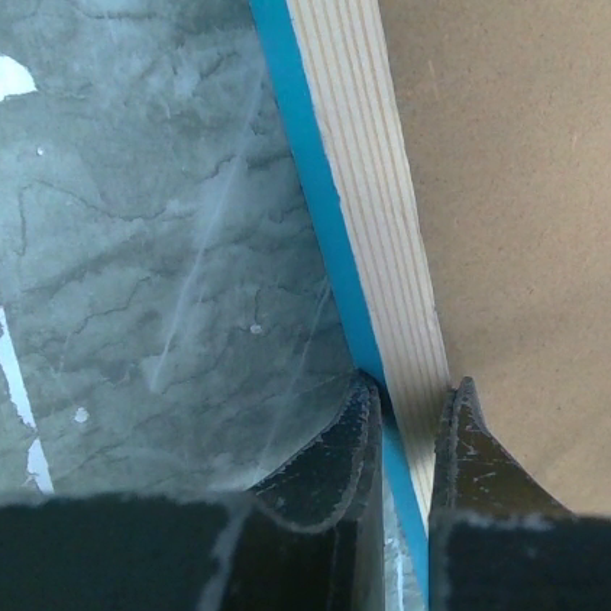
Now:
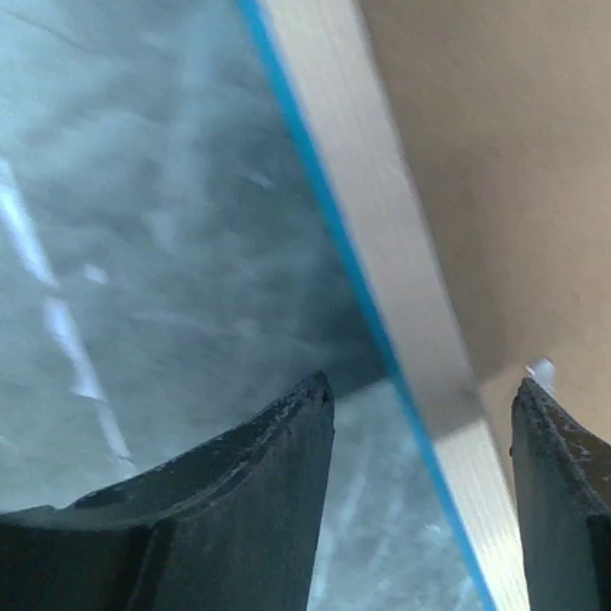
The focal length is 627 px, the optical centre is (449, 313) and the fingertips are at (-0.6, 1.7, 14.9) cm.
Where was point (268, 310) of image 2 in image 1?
[244, 444]
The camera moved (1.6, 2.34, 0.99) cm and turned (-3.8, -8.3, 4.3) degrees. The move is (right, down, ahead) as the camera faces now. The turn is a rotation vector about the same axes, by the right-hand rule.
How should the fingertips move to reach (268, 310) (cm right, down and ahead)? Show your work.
Match in image 1: (244, 444)
Lens distortion: small
Corrected for the turn = (244, 444) rotated by (3.8, 8.3, -4.3) degrees = (351, 408)
Disparity in y = 408 - 310 = 98 px
Pixels from centre = 408 - 313 = 95 px
Depth = (focal length · move down - pixels from centre · move ahead) / disparity = (627 · 2.34 - 95 · 0.99) / 98 = (1467.18 - 94.05) / 98 = 1373.13 / 98 = 14.0 cm
Right of the camera = (x - centre x) · depth / focal length = (268 - 449) · 14.0 / 627 = -4.0 cm
Down from the camera = (y - centre y) · depth / focal length = (310 - 313) · 14.0 / 627 = -0.1 cm
Offset = (right, down, depth) - fingertips = (-4.0, -0.1, 14.0) - (-0.6, 1.7, 14.9) = (-3.4, -1.8, -0.9) cm
Between the fingers? maybe
